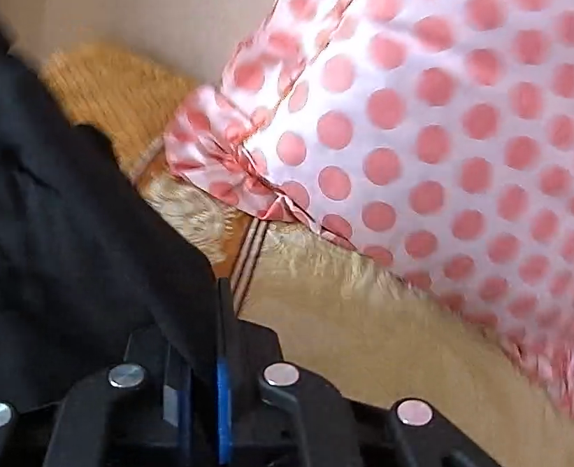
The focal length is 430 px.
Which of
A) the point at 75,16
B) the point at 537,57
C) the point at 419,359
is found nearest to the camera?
the point at 537,57

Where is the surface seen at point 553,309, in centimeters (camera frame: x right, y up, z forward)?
(27.4, -8.3, 37.4)

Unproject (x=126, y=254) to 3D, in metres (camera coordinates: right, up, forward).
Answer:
(-0.042, -0.006, 0.108)

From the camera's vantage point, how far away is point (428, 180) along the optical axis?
320 mm

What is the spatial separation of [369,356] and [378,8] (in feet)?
0.840

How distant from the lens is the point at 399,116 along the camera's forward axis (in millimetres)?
301

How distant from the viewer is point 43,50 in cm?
45.3

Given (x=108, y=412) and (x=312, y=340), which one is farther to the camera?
(x=312, y=340)

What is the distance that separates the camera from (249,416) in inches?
2.84

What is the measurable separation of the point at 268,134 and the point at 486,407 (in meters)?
0.318

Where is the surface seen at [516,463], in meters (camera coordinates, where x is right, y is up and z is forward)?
(0.227, -0.219, 0.326)

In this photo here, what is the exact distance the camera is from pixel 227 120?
371 mm

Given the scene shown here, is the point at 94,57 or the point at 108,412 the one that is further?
the point at 94,57

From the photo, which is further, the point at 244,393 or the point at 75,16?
the point at 75,16

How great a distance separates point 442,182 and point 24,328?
0.978ft

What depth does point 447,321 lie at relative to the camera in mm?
385

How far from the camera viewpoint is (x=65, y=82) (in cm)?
32.3

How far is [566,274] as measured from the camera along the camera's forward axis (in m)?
0.353

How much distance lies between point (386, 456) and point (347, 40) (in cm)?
29.3

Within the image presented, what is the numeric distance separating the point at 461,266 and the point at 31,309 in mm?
325

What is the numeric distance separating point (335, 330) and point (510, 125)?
20.3 cm

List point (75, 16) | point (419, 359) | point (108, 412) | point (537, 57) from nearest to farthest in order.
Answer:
point (108, 412)
point (537, 57)
point (419, 359)
point (75, 16)

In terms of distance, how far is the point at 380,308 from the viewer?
351 mm
